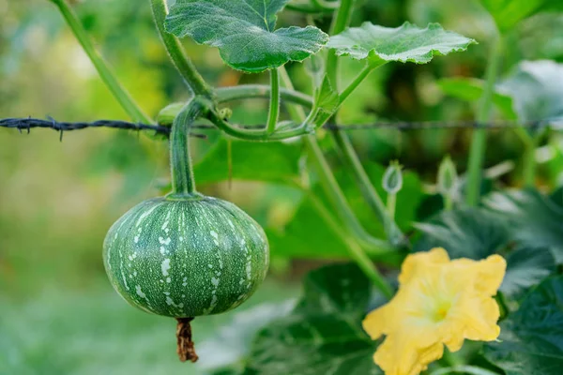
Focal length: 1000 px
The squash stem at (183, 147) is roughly 0.013 m across.
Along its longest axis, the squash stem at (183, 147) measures 0.069 m.
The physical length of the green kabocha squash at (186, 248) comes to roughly 0.175 m.
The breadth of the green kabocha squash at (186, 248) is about 0.113 m.
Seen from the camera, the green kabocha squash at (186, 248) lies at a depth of 0.683 m.
